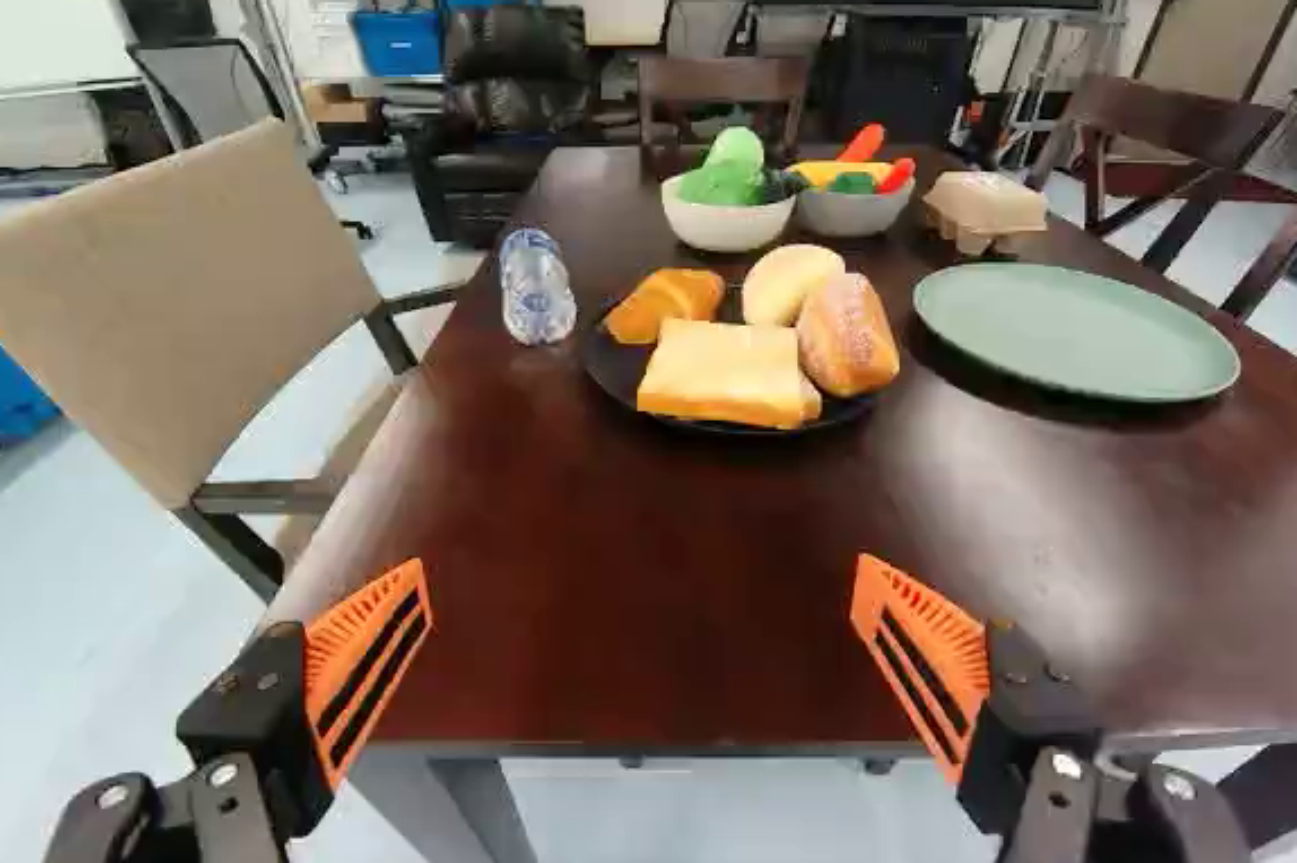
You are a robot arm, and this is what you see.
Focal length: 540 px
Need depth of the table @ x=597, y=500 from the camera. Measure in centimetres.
Roughly 33.6 centimetres from the viewpoint.
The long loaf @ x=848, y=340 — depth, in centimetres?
38.5 centimetres.
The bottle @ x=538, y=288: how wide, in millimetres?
It's about 58 millimetres across.
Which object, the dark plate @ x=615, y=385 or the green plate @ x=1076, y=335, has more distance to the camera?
I think the green plate.
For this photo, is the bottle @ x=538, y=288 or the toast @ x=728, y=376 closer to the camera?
The toast.
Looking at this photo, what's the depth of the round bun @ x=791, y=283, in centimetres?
The camera is 47.0 centimetres from the round bun @ x=791, y=283.
